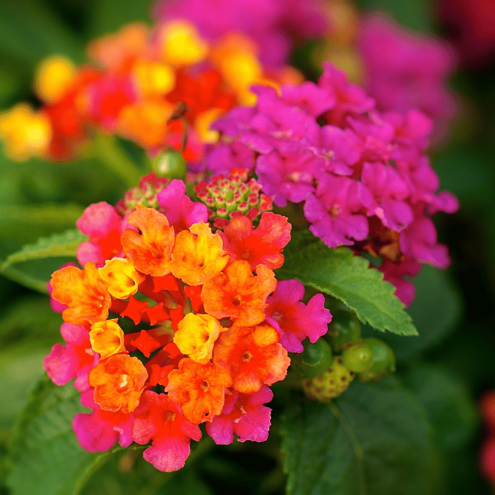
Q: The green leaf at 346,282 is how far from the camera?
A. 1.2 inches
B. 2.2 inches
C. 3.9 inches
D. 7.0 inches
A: C
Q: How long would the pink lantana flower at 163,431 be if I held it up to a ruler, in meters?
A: 0.010 meters
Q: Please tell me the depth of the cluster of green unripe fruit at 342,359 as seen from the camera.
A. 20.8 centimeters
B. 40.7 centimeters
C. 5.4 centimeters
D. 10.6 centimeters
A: D
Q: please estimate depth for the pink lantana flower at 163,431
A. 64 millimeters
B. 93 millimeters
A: B
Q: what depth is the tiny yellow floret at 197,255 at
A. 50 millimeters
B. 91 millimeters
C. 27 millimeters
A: B
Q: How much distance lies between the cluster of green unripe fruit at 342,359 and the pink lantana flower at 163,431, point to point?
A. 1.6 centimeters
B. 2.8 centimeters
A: B
